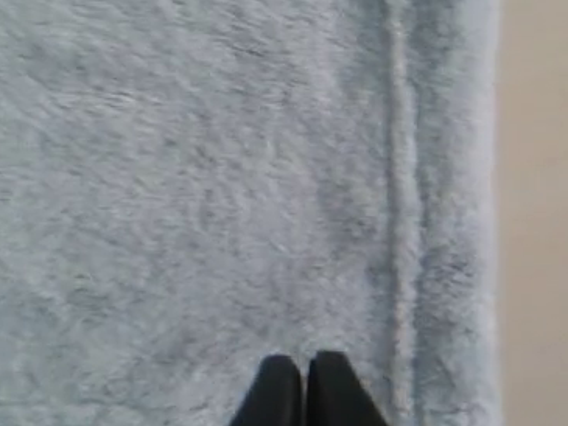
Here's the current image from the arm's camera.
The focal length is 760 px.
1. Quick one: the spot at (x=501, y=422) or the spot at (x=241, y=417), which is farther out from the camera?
The spot at (x=501, y=422)
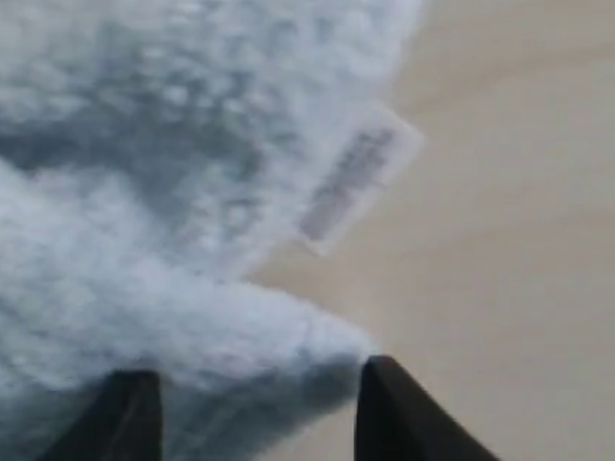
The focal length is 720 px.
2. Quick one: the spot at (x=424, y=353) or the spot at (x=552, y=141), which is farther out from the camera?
The spot at (x=424, y=353)
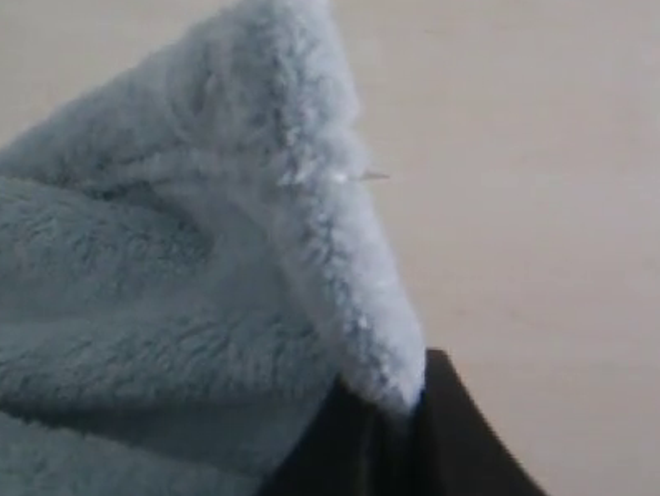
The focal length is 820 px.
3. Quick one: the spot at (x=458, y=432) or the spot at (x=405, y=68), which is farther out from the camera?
The spot at (x=405, y=68)
